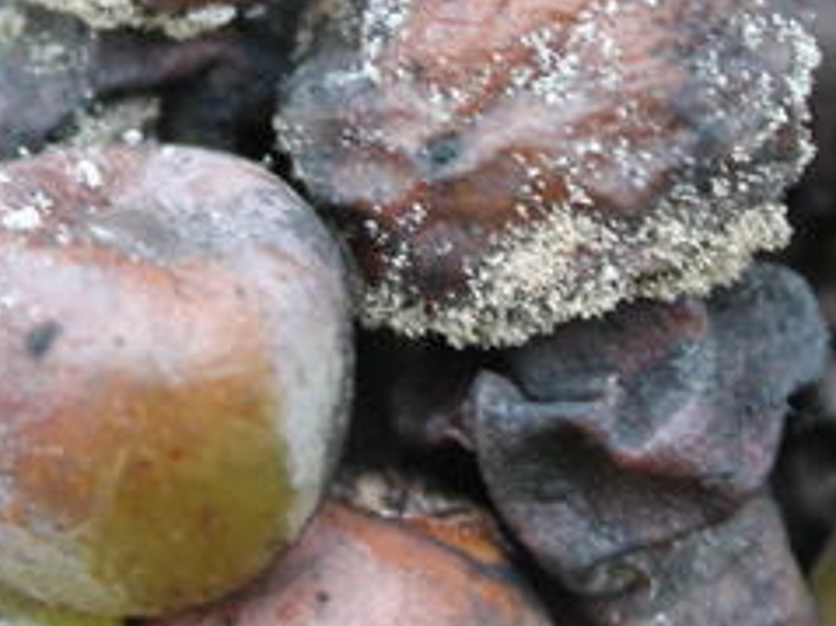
[request] I'd like the distance from the camera to the dried grape skin at x=547, y=110.
Options: 199 mm | 97 mm | 47 mm | 23 mm
[reply] 97 mm
